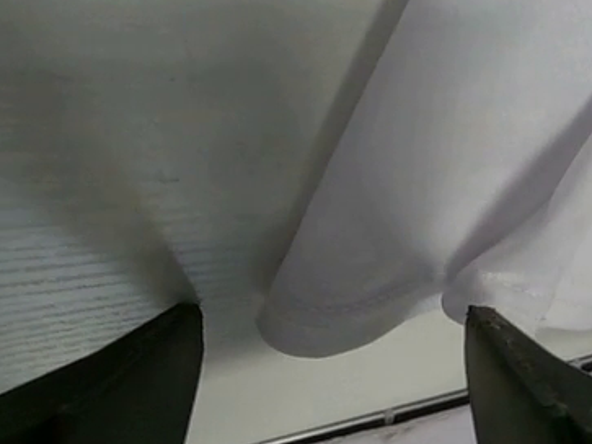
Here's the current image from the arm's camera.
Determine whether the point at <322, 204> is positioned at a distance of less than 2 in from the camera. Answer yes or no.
no
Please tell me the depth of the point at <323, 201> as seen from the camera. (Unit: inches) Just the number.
5.3
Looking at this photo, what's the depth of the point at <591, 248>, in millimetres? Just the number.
186
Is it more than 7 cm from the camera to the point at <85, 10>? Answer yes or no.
yes
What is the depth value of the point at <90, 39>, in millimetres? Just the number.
93
